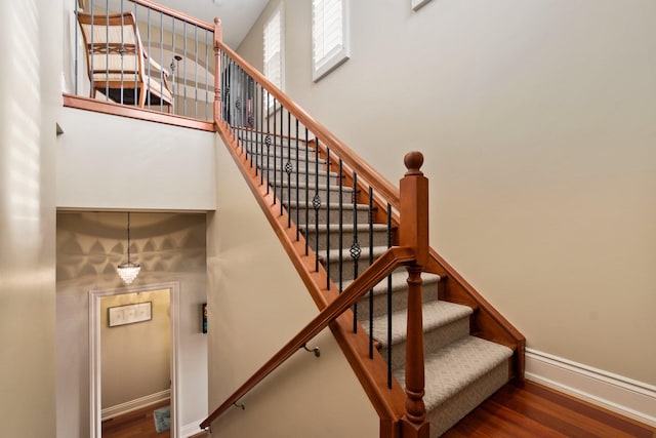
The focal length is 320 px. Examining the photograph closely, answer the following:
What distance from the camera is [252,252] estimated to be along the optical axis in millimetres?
2260

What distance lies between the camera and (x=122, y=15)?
262 centimetres

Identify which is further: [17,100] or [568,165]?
[568,165]

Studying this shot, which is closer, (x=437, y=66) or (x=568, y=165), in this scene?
(x=568, y=165)

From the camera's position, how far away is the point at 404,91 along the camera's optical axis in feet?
8.16

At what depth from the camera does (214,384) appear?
9.48ft

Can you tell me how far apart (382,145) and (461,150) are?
0.75m

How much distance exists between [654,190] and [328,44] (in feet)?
9.63

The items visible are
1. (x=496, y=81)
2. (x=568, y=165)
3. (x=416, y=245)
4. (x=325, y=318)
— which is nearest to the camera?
(x=416, y=245)

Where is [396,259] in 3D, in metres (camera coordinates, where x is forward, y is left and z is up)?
(1.05, -0.22, -0.13)

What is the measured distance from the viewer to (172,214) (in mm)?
3932

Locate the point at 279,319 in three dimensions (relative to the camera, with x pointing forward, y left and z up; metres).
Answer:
(1.94, 0.30, -0.61)

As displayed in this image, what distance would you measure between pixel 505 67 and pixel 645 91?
0.68 m

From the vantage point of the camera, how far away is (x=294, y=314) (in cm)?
179

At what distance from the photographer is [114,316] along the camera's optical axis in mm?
5055

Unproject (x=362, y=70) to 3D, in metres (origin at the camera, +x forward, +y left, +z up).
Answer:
(2.88, -0.31, 1.35)

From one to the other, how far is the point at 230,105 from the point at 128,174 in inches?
43.7

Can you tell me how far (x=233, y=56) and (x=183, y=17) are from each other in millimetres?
676

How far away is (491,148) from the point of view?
1932mm

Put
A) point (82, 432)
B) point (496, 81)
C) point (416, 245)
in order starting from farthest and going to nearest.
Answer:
point (82, 432) → point (496, 81) → point (416, 245)

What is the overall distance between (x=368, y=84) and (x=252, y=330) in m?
2.25

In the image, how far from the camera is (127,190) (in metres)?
2.50

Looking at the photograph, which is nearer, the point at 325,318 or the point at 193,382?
the point at 325,318
